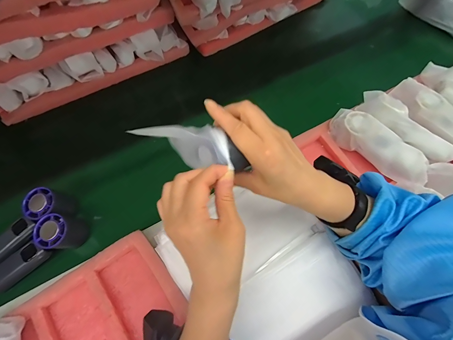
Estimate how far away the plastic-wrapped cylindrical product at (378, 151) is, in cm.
45.4
